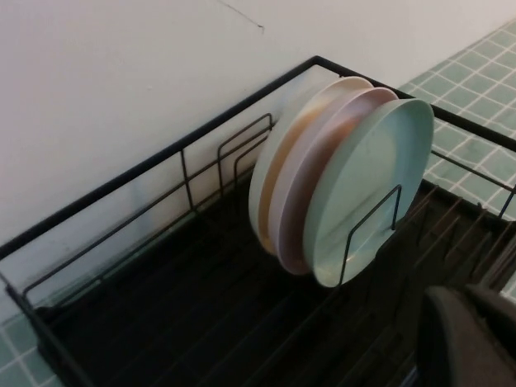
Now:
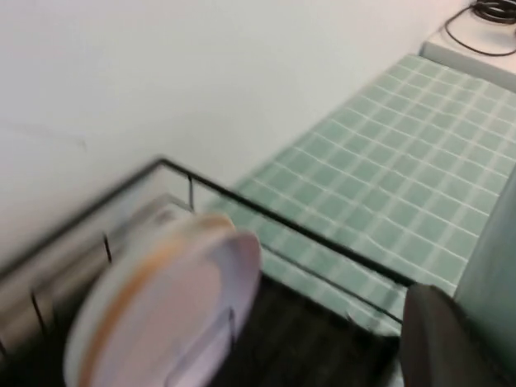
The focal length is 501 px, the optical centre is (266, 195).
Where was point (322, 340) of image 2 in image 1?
[451, 220]
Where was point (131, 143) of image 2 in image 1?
[294, 39]
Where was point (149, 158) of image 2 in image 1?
[306, 56]
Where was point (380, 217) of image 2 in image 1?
[515, 130]
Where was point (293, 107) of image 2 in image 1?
[433, 28]
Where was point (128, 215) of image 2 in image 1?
[285, 107]
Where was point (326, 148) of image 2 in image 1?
[463, 73]
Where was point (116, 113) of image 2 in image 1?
[286, 9]
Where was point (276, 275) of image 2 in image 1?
hidden
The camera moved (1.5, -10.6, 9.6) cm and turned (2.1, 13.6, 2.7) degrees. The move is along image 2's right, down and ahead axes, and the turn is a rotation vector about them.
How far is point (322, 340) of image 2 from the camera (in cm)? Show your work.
Same point in image 1: (451, 220)
Lens distortion: small
Corrected for the turn = (451, 220) rotated by (-2.1, -13.6, -2.7) degrees = (326, 231)
Shift in y = 231 - 340 = -109 px
Pixels from centre = 231 - 195 = 36 px
Depth = (focal length · move down - pixels from centre · move ahead) / shift = (501 · (-10.6) - 36 · 9.6) / (-109) = (-5310.6 - 345.6) / (-109) = -5656.2 / (-109) = 51.9 cm
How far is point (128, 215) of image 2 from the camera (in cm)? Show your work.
Same point in image 1: (285, 107)
Lens distortion: small
Corrected for the turn = (285, 107) rotated by (-2.1, -13.6, -2.7) degrees = (161, 126)
Shift in y = 126 - 215 = -89 px
Pixels from centre = 126 - 195 = -69 px
Depth = (focal length · move down - pixels from centre · move ahead) / shift = (501 · (-10.6) - (-69) · 9.6) / (-89) = (-5310.6 - (-662.4)) / (-89) = -4648.2 / (-89) = 52.2 cm
